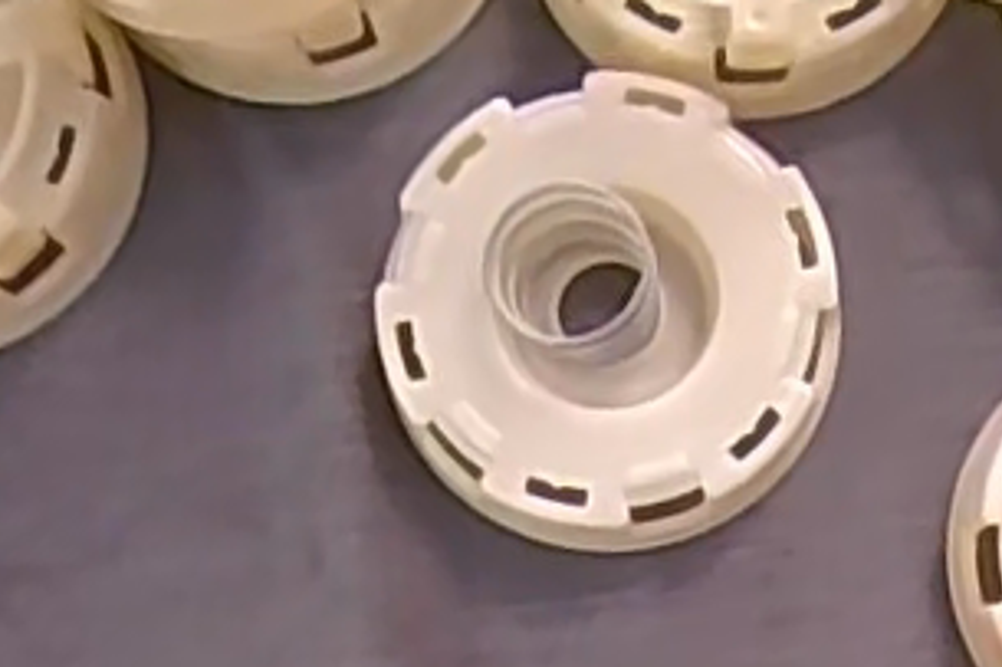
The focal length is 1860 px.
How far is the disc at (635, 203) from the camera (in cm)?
26.4
